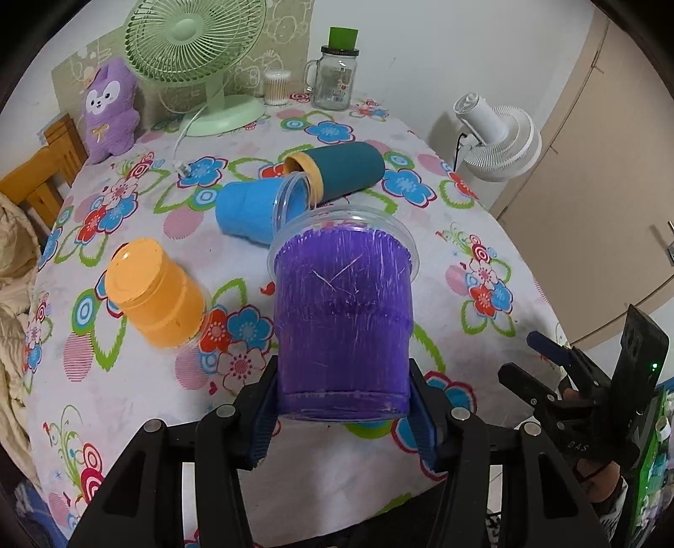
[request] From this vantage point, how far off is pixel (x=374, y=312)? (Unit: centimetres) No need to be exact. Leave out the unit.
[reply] 9
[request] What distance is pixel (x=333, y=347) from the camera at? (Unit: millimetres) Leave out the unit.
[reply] 85
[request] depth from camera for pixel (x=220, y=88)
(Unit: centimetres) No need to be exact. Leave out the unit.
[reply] 32
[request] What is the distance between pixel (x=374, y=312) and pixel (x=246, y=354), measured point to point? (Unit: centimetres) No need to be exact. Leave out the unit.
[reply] 15
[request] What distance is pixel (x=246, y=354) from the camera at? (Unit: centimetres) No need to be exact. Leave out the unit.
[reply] 20
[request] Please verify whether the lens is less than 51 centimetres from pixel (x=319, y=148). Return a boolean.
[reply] true
